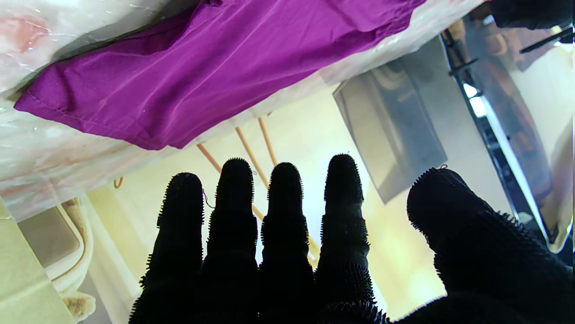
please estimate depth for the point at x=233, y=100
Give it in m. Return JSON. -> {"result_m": 0.349}
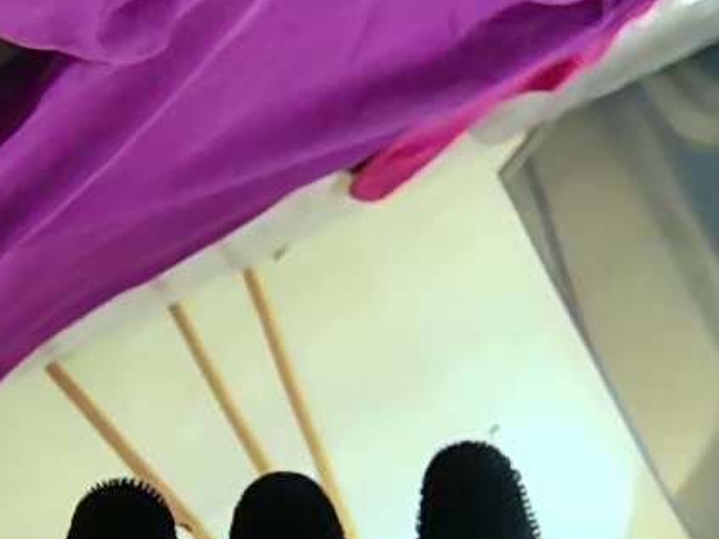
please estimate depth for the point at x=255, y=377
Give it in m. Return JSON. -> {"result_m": 0.676}
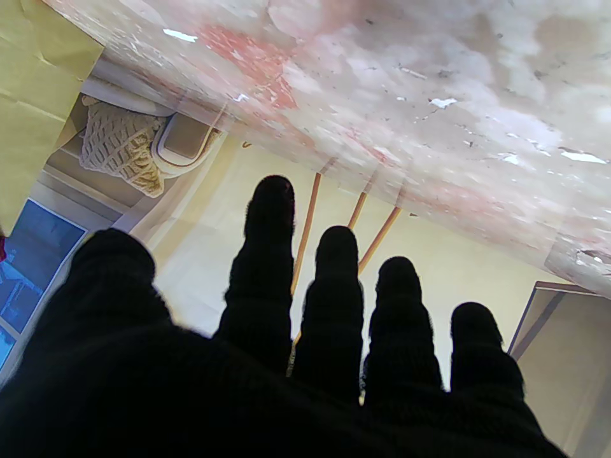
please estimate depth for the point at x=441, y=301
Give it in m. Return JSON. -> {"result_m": 0.544}
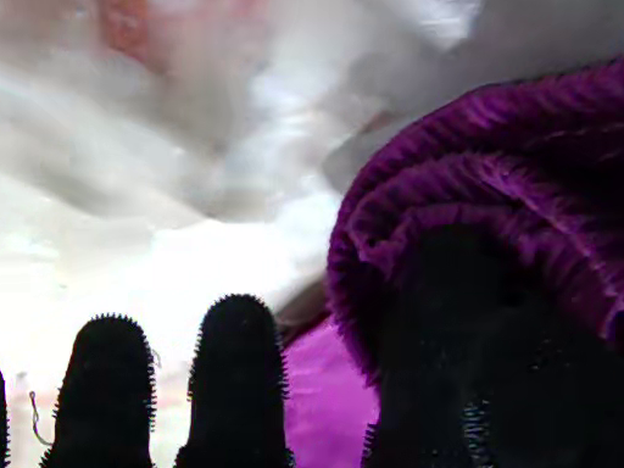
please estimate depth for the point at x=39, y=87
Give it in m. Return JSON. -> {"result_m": 0.112}
